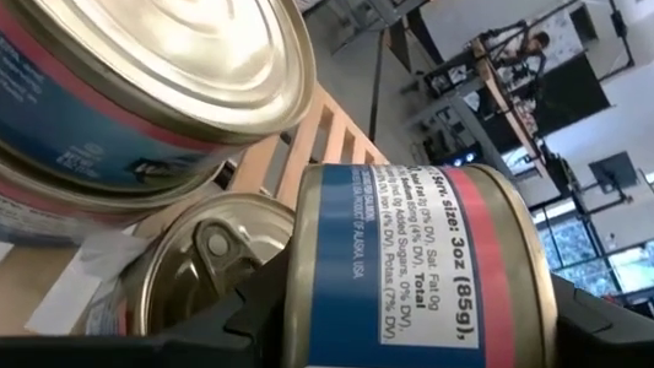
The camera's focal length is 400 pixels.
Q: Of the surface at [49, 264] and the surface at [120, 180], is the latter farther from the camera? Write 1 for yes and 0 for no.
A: 0
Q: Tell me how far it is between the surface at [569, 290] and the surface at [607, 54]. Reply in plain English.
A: The direct distance between the surface at [569, 290] and the surface at [607, 54] works out to 3172 mm.
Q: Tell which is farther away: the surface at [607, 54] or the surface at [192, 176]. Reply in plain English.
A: Of the surface at [607, 54] and the surface at [192, 176], the more remote from the camera is the surface at [607, 54].
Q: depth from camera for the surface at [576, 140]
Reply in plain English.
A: The surface at [576, 140] is at a depth of 2836 mm.
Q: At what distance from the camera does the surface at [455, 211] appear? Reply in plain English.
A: By my estimate, the surface at [455, 211] is 73 mm from the camera.
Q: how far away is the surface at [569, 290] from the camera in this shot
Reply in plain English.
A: The image puts the surface at [569, 290] at a depth of 70 mm.
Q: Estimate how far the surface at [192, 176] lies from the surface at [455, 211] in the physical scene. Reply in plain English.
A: distance from the surface at [455, 211] to the surface at [192, 176] is roughly 74 mm
